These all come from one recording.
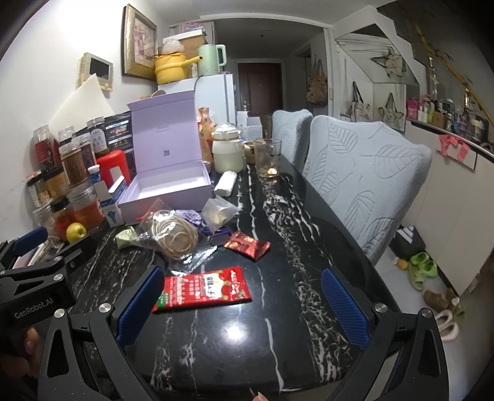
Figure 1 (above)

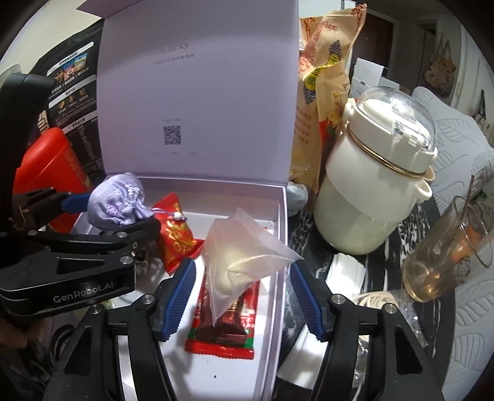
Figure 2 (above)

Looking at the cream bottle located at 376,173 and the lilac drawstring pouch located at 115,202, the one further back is the lilac drawstring pouch.
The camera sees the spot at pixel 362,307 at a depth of 2.7 in.
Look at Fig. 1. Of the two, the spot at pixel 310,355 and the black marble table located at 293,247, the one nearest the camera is the spot at pixel 310,355.
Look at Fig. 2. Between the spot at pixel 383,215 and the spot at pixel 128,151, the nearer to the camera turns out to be the spot at pixel 383,215.
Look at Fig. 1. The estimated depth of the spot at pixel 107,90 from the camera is 21.9 in.
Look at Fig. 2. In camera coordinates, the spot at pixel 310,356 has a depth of 4.3 in.
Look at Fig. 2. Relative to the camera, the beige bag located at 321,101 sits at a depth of 5.0 in.
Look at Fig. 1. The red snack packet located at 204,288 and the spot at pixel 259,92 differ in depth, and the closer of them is the red snack packet located at 204,288.
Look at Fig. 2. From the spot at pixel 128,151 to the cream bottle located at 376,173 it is 9.3 in.
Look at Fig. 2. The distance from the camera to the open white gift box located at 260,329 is 5.5 in.
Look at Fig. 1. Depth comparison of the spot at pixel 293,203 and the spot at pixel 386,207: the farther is the spot at pixel 293,203.
